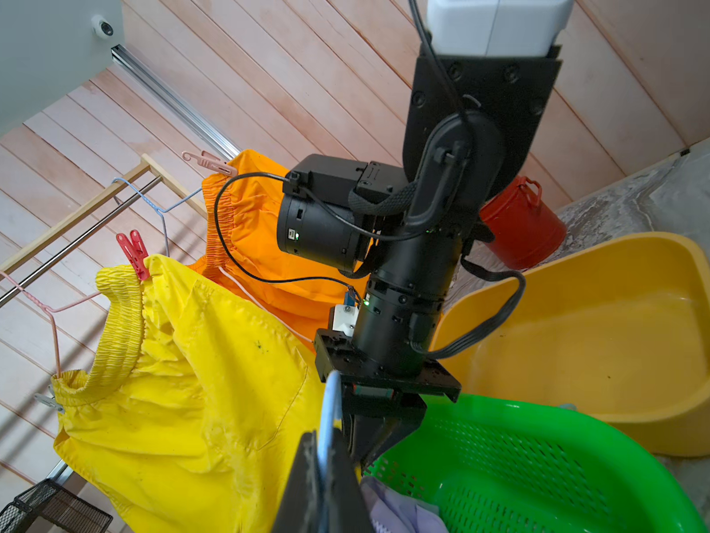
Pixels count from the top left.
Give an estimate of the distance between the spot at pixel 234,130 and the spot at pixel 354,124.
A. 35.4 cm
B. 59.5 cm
A.
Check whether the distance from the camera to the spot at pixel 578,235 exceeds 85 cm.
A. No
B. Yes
A.
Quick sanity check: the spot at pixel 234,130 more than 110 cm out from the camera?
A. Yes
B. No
B.
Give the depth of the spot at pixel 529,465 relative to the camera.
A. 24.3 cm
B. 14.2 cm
A.
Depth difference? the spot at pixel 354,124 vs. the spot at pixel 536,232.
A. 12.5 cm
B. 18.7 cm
B.
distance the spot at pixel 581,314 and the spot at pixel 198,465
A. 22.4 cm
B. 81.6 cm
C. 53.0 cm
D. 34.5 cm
C.
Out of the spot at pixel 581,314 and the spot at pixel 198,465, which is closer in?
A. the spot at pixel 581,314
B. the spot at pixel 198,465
A.
